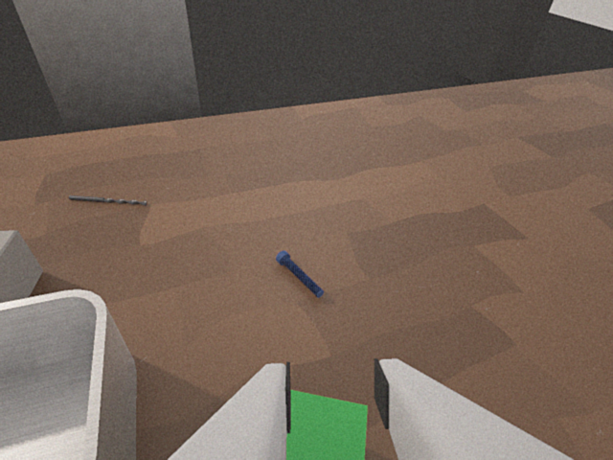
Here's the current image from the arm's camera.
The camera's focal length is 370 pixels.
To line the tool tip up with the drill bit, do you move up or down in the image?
up

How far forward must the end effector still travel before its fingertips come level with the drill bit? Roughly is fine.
0.18m

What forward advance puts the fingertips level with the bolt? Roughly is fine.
0.12m

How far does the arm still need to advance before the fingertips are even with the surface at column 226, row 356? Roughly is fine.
0.08m

